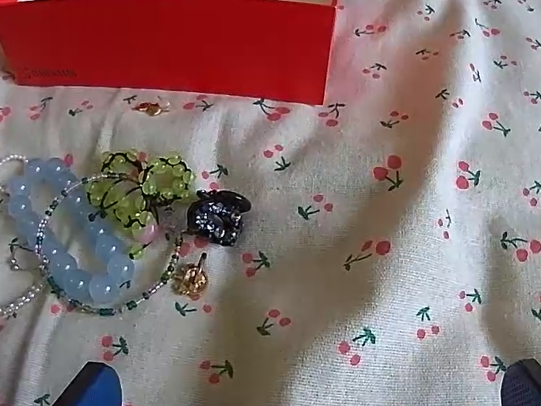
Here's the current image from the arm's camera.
Input: What would you say the width of the dark hair clip is? [inches]
Output: ~0.9 in
Input: please estimate depth for the open red box
[inches]
Output: ~7.2 in
